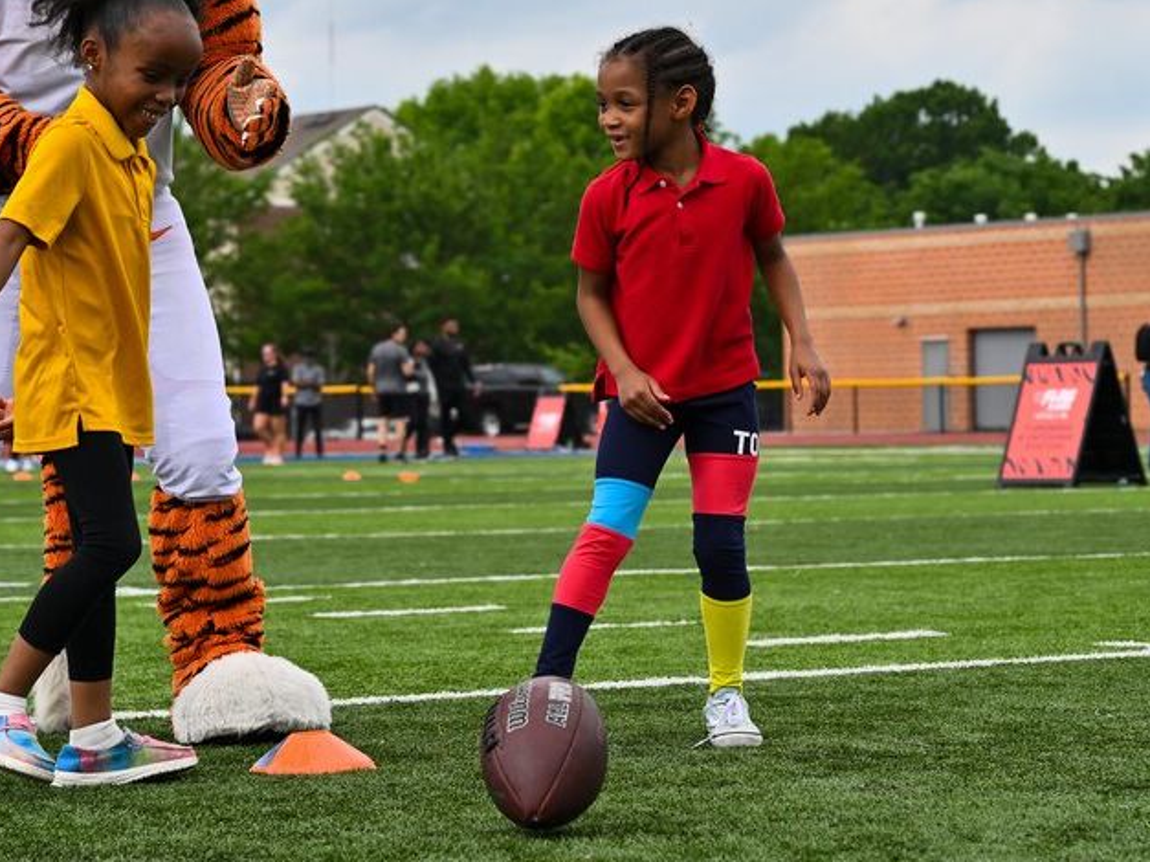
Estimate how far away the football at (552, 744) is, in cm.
486.7
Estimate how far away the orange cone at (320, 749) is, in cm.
569.5
